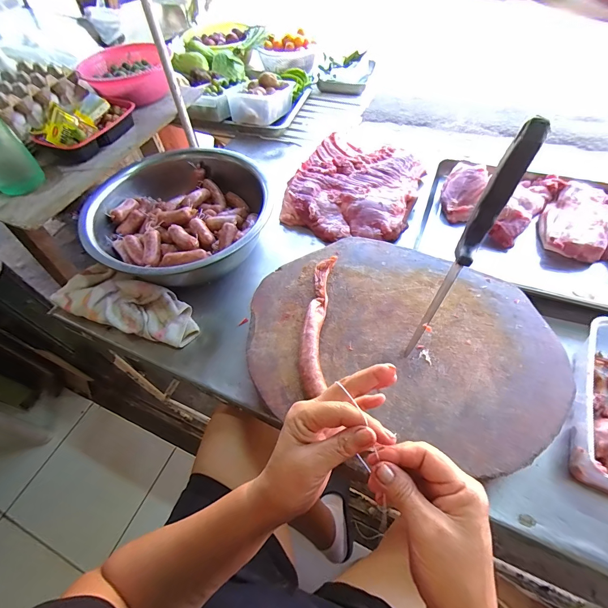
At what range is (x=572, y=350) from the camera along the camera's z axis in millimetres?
571

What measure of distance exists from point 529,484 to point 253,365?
424 millimetres

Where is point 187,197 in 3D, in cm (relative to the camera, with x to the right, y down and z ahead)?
(-25.4, -23.2, 72.0)

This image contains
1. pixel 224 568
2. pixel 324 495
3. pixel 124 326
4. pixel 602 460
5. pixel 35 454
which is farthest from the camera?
pixel 35 454

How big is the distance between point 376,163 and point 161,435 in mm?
1161

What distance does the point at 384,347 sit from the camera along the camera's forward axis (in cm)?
49.3

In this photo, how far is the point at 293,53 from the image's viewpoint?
4.082 ft

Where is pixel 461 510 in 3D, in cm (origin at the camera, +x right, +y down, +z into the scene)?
(11.3, 14.9, 23.8)

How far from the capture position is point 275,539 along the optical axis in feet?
1.639

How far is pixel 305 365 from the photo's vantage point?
45.2 cm

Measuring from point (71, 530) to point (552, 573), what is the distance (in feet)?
4.852

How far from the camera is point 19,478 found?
1068mm

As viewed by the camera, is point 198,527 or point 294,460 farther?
point 198,527

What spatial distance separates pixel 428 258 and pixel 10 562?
1.484 m

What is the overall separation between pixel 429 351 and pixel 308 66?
4.106 feet

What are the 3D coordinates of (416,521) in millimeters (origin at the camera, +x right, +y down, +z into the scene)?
(81, 156, 237)

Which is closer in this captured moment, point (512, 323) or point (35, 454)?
point (512, 323)

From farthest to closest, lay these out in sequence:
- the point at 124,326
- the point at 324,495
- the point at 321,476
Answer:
1. the point at 324,495
2. the point at 124,326
3. the point at 321,476

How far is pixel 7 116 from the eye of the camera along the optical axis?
0.664 m

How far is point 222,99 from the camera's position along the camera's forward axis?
0.980 meters

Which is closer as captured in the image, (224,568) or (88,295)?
(224,568)

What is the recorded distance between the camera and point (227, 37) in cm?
128.8

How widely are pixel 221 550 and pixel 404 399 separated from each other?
275mm
